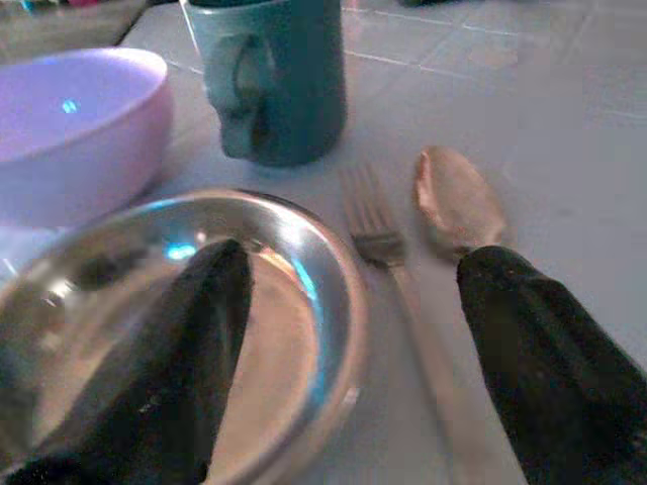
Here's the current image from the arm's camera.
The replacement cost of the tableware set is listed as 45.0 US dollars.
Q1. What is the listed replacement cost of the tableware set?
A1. 45.0 US dollars

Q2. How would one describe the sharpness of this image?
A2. The image is somewhat blurry and lacks fine detail.

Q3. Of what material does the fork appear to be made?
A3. The fork appears to be made of metal.

Q4. Ranking pixel column 159, row 135 and the steel fork near column 389, row 267 by distance from the camera, which comes out farther? Reply in plain English.
A4. It would be pixel column 159, row 135.

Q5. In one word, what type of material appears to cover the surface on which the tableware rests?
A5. Tile

